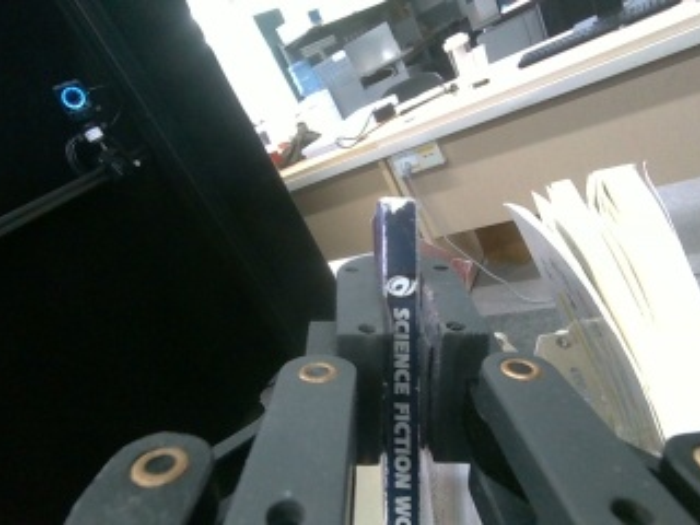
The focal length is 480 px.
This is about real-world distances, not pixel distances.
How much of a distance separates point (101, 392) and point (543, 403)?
141.4 cm

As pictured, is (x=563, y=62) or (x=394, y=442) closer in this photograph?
(x=394, y=442)

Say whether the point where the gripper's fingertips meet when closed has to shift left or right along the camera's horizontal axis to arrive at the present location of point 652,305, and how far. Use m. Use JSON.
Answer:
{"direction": "right", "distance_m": 0.082}

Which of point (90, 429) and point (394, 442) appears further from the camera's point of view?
point (90, 429)

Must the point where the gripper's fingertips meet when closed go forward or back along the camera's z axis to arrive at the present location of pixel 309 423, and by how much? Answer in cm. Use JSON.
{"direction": "back", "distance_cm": 5.2}

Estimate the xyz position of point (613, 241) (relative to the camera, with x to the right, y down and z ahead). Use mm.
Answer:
(101, -8, 181)

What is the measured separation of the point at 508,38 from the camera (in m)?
3.416

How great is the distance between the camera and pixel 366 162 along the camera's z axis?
5.380ft

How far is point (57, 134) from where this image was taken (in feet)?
4.190

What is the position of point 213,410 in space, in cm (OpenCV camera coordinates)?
(-44.0, 47.6, 152.7)

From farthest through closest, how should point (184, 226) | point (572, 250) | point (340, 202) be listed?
point (340, 202)
point (184, 226)
point (572, 250)

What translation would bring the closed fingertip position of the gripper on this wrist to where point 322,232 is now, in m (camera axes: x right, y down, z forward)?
(-0.117, -0.124, 1.785)

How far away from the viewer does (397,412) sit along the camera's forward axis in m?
0.089

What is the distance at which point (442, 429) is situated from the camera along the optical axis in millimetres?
83

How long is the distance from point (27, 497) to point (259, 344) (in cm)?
79.2

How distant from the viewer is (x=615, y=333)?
14.0cm

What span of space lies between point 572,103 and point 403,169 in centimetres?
54.1

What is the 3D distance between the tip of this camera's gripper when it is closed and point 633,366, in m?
0.072

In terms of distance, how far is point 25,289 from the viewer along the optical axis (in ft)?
3.764

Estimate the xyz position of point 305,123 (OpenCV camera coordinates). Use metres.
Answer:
(-0.198, -0.614, 2.104)

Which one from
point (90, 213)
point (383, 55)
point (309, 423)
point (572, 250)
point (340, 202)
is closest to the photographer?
point (309, 423)

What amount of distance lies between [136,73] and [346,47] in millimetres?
3742

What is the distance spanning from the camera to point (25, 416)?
3.645ft

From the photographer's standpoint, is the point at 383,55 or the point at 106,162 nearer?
the point at 106,162

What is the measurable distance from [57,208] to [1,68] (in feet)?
1.214

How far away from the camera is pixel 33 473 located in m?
1.106

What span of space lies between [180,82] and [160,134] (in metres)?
0.161
